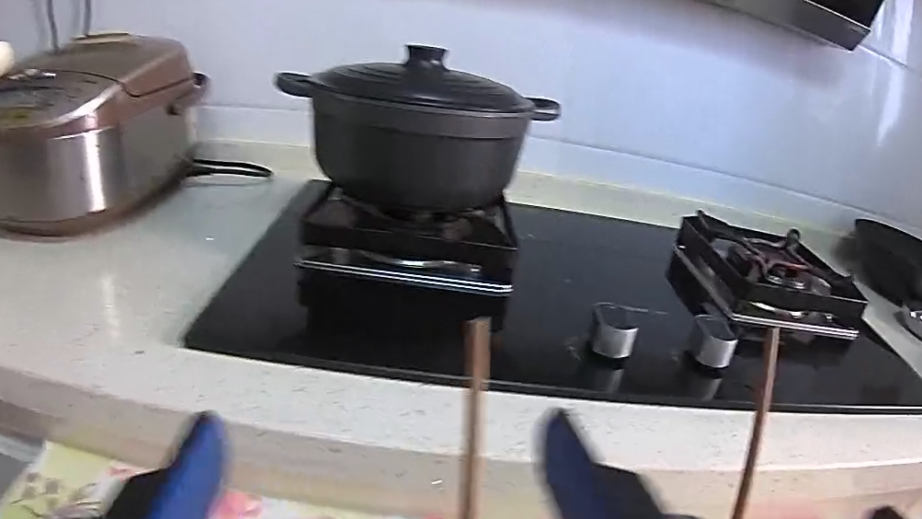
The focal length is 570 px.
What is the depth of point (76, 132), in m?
0.529
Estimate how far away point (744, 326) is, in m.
0.521
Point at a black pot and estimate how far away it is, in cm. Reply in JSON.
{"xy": [418, 136], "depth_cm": 48.3}
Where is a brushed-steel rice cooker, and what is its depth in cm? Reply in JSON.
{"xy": [86, 128], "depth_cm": 53.5}
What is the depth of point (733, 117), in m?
0.778
